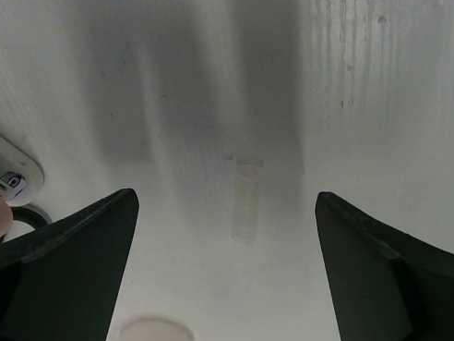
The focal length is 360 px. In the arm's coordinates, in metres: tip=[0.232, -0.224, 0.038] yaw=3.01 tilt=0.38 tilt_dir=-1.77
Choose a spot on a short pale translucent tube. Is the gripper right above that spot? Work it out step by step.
Short pale translucent tube: at (246, 200)
Where the gripper would land: (227, 173)
Offset right in the image ≈ 0.009 m
Offset up in the image ≈ -0.016 m
Image right, in the arm's axes = (cos(yaw), sin(yaw)) = (cos(3.01), sin(3.01)) = (-0.991, 0.131)
Image up, in the arm's axes = (-sin(yaw), cos(yaw)) = (-0.131, -0.991)
Move = offset right * image right + offset up * image up = 0.009 * (-0.991, 0.131) + (-0.016) * (-0.131, -0.991) = (-0.007, 0.017) m
New position = tip + move = (0.232, -0.224) + (-0.007, 0.017) = (0.225, -0.207) m
Length of the move = sqrt((-0.007)^2 + 0.017^2) = 0.018 m
Lined up (within 0.02 m)? 0.018 < 0.02, so yes
